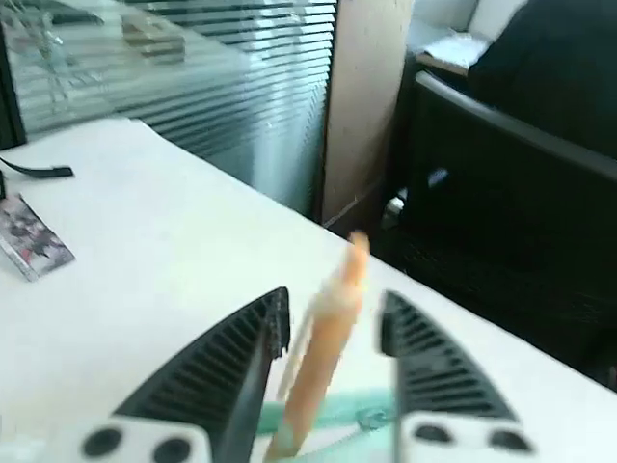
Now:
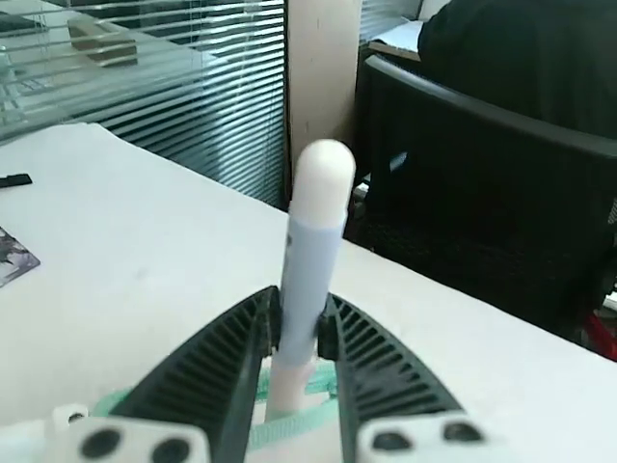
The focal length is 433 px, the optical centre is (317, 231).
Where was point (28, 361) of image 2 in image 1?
[54, 357]
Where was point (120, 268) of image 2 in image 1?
[152, 270]
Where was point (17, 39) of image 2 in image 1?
[73, 31]
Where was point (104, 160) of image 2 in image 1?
[145, 158]
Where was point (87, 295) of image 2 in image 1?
[117, 295]
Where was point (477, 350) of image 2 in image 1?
[509, 390]
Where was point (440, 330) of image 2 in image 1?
hidden
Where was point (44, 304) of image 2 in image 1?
[75, 300]
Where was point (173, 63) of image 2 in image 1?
[218, 64]
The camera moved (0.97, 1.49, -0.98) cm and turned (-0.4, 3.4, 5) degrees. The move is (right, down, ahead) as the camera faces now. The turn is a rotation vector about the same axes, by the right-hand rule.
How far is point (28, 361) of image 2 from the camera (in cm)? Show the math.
Match in image 1: (54, 357)
Lens distortion: small
With the camera's turn undone = (54, 357) rotated by (0.4, -3.4, -5) degrees = (31, 383)
Disparity in y = 383 - 361 = 22 px
Pixels from centre = 383 - 231 = 152 px
Depth = (focal length * move down - pixels from centre * move ahead) / disparity = (433 * 1.49 - 152 * (-0.98)) / 22 = (645.17 - (-148.96)) / 22 = 794.13 / 22 = 36.1 cm
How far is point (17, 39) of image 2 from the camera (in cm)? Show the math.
Match in image 1: (73, 31)
Lens distortion: small
With the camera's turn undone = (73, 31) rotated by (0.4, -3.4, -5) degrees = (19, 44)
Disparity in y = 44 - 39 = 5 px, too small to triangulate
Depth ~ 64.8 cm
